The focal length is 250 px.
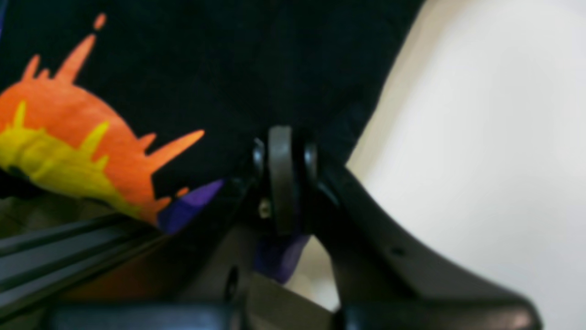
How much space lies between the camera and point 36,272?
19.3 cm

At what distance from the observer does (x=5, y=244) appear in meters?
0.199

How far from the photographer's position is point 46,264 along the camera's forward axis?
0.666 feet

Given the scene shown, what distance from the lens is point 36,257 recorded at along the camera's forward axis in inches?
8.00
